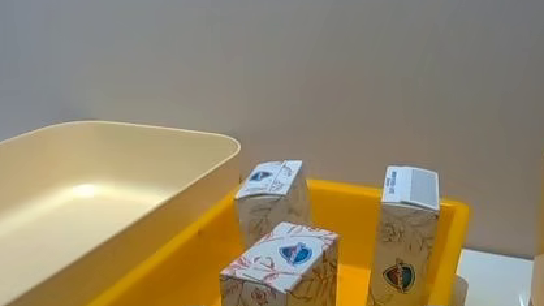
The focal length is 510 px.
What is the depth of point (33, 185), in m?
0.547
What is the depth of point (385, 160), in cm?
46.0
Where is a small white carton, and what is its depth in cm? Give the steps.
Pixel: (409, 208)
Endpoints: (375, 247), (430, 254)
Apparent size = sqrt((430 - 375)^2 + (254 - 247)^2) = 55 px
Actual size: about 3.3 cm
Distance from the camera = focal length * actual size / apparent size = 510 * 3.3 / 55 = 30.6 cm
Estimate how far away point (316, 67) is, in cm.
44.8
